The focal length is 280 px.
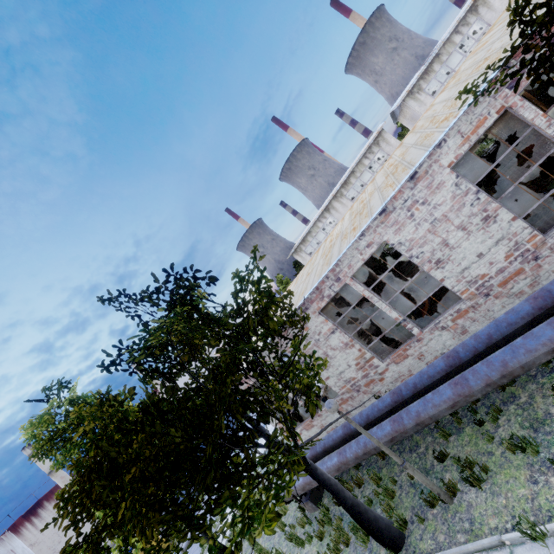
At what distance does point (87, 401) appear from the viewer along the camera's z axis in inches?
519

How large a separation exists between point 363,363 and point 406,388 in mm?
2838

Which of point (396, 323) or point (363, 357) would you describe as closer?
point (396, 323)

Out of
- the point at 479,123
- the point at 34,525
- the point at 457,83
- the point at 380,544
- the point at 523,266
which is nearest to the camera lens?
the point at 380,544

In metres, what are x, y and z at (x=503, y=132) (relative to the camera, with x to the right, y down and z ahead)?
(13.18, -8.44, 16.12)

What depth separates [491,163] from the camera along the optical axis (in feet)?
51.9

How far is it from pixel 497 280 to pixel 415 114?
83.5ft

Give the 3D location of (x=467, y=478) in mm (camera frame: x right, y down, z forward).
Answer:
(4081, 4303, 5922)

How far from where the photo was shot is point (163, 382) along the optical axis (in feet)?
18.3

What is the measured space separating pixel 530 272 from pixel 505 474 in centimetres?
537

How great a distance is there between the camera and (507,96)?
6.68 meters

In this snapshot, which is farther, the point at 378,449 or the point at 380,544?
the point at 378,449

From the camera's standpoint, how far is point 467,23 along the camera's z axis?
72.0 ft

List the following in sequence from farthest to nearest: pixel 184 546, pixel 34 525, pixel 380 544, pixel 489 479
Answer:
pixel 34 525
pixel 184 546
pixel 380 544
pixel 489 479

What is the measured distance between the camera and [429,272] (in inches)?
346

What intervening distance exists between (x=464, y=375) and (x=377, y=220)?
4.83m

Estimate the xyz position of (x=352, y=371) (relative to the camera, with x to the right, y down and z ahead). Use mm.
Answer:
(3076, 3850, 11250)

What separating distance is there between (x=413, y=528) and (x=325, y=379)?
568cm

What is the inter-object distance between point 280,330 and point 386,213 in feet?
17.4

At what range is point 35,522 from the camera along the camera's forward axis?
225 ft

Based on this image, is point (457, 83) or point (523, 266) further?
point (457, 83)

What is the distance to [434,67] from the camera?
77.4 ft

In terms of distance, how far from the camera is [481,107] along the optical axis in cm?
692
